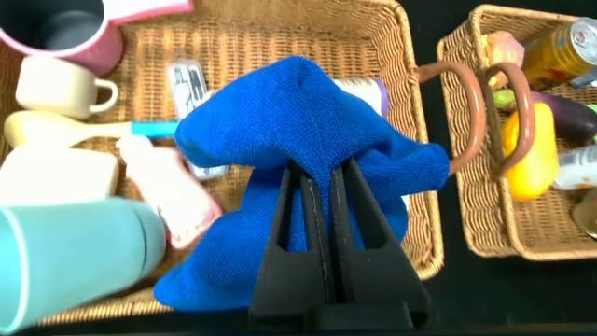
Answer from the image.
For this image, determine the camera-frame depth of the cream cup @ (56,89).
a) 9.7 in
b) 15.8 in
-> a
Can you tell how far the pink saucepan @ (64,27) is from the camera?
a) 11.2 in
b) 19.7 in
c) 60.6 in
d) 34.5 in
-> a
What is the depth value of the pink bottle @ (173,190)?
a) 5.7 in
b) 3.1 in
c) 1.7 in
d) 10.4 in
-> d
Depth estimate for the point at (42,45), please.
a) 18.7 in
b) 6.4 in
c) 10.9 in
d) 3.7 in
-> c
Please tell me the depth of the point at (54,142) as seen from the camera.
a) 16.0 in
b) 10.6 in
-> b
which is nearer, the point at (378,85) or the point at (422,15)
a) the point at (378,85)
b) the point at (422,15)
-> a
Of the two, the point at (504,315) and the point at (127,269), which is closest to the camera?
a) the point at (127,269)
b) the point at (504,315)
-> a
